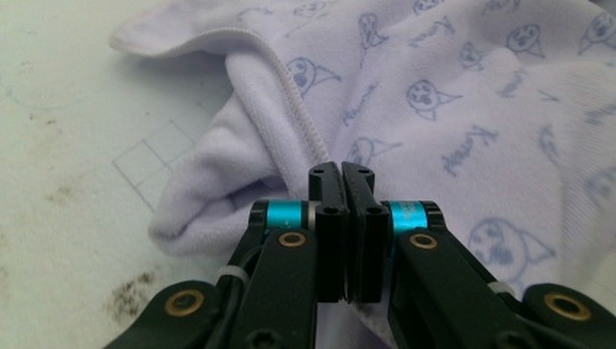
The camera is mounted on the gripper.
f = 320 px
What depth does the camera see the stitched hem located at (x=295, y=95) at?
Roughly 14.9 centimeters.
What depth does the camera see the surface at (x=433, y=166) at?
Roughly 12.9 centimeters.
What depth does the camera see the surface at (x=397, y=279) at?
Roughly 7.4 centimeters.
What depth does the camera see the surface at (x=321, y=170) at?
Roughly 10.9 centimeters.
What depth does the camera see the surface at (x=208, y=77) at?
Roughly 21.0 centimeters.
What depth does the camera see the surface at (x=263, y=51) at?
Roughly 16.6 centimeters.
